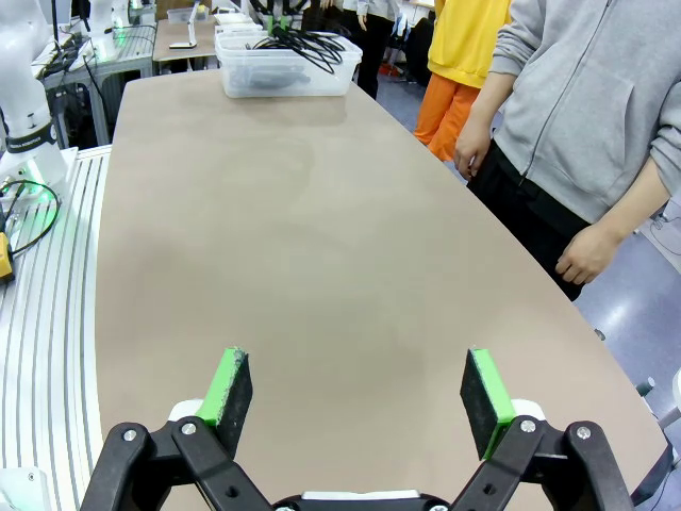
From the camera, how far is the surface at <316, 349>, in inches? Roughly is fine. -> 15 in.
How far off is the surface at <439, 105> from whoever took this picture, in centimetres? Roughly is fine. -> 179 cm.
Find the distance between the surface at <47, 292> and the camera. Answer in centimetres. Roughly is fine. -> 53 cm.
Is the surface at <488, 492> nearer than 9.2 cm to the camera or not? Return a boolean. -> True
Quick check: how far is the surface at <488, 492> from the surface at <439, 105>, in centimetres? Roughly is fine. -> 198 cm.
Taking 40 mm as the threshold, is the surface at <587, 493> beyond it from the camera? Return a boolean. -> True
